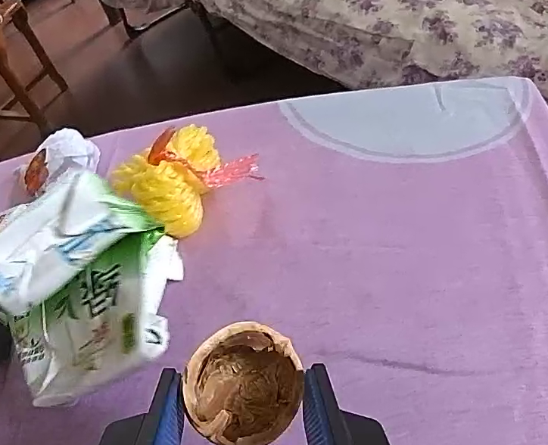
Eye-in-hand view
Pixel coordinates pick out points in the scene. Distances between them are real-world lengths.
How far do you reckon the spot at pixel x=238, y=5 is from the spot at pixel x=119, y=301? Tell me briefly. Around 0.9 metres, point to point.
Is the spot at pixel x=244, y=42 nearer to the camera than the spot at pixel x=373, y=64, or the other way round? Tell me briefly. The spot at pixel x=373, y=64 sits closer.
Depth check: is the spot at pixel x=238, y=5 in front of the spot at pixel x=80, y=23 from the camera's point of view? yes
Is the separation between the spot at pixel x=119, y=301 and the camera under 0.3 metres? yes
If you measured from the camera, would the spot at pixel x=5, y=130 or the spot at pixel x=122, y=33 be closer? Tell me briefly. The nearer one is the spot at pixel x=5, y=130.
